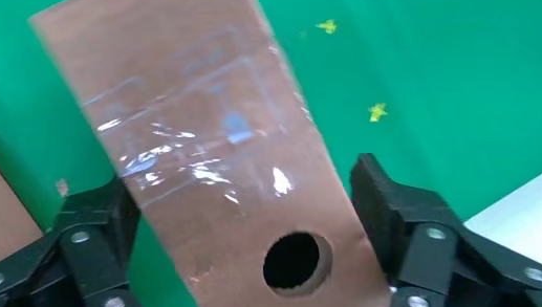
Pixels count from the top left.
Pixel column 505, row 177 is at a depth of 44 cm.
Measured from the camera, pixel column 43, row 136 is 33 cm away.
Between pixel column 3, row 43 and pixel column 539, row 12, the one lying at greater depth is pixel column 539, row 12.
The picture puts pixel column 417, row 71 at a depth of 40 cm.
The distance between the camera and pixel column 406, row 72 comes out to 40 cm.
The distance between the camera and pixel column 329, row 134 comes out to 39 cm.
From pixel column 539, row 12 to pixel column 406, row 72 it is 13 cm.
